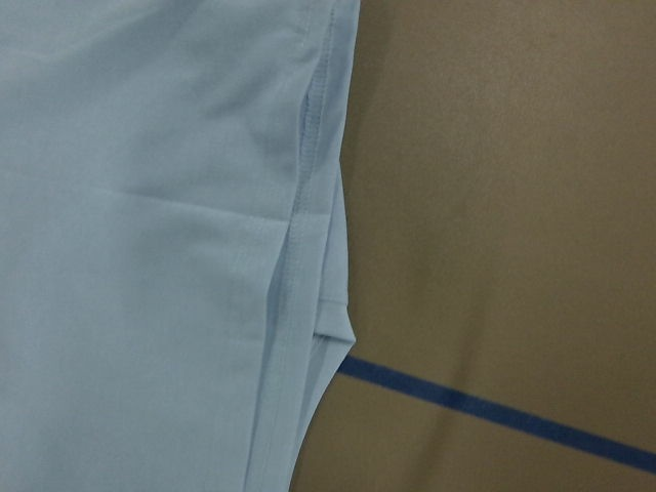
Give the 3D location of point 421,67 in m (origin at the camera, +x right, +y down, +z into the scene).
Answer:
(0.049, -0.093, 0.249)

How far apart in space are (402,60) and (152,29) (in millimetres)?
130

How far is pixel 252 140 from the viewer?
24.0 centimetres

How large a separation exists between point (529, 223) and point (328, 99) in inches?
4.80

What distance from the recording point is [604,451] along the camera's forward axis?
238mm

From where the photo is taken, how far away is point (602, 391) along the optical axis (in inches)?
9.46

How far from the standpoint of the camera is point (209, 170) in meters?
0.237

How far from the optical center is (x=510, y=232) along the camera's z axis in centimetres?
24.5

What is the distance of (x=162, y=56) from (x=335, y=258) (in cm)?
13.6

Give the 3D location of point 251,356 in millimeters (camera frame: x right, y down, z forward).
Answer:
(-38, 54, 230)

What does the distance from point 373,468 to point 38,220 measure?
0.664ft

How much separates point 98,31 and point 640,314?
314 mm

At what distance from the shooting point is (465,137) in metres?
0.248

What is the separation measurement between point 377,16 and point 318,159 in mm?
84

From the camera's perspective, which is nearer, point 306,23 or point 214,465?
point 214,465

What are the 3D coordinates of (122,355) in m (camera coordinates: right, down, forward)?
(-0.099, 0.053, 0.226)

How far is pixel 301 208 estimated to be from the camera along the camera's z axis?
237 millimetres

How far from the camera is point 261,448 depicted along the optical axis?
0.742ft

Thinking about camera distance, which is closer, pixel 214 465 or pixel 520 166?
pixel 214 465

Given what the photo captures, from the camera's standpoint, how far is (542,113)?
0.824 ft
